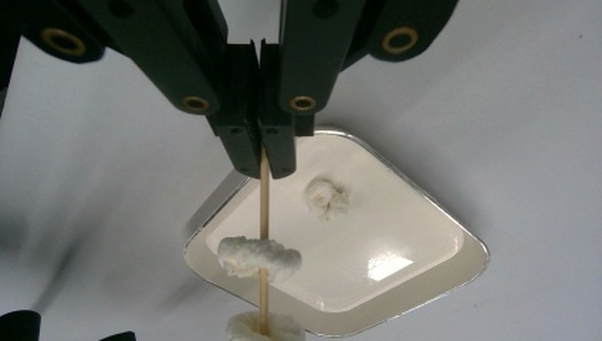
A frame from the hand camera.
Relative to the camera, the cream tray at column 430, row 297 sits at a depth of 20.4 centimeters.
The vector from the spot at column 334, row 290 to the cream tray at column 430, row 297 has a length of 7.0 centimeters.
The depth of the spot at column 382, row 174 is 16.9 centimeters.
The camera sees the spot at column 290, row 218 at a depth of 19.5 centimeters.
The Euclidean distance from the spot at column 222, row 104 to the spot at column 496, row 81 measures 12.7 centimeters.
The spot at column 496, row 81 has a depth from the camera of 13.7 centimeters.
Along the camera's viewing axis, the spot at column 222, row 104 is 7.0 centimeters out.
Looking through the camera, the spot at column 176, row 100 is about 6.7 centimeters away.
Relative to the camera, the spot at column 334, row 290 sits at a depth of 23.7 centimeters.
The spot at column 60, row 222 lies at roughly 22.0 centimeters from the camera.
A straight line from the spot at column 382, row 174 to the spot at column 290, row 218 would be 6.4 centimeters long.
